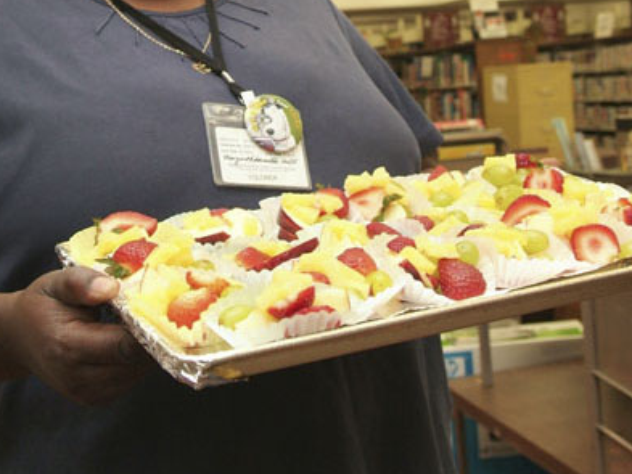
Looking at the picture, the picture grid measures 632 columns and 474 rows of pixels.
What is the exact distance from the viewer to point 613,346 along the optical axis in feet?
8.14

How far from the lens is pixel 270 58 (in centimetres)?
120

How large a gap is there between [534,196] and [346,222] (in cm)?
30

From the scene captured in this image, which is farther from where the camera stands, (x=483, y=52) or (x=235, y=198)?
(x=483, y=52)

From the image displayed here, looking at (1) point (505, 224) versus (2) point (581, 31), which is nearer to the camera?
(1) point (505, 224)

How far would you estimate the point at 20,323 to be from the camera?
855 mm

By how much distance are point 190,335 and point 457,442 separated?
3.07 meters

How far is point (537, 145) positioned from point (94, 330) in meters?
7.70

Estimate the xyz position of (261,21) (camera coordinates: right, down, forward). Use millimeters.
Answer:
(-69, -273, 1244)

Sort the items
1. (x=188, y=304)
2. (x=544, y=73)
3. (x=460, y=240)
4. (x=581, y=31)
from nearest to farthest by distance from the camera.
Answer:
(x=188, y=304), (x=460, y=240), (x=544, y=73), (x=581, y=31)

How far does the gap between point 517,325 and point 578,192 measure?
9.47 feet

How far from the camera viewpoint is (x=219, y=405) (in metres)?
1.07

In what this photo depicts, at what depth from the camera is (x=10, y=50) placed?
3.44 feet

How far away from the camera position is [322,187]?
122 cm

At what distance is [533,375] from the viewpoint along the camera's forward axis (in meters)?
3.68

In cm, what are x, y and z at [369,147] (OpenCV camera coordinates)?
(7, -12, 126)

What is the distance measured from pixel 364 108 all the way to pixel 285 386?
38 centimetres

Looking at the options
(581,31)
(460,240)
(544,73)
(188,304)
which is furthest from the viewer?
(581,31)

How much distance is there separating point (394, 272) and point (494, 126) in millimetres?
7617

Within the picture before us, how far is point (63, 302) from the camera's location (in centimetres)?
83

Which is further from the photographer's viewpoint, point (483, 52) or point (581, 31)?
point (581, 31)

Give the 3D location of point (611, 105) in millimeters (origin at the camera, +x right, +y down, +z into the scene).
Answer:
(3593, -1595, 11693)

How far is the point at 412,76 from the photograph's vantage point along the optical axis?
9.97 metres
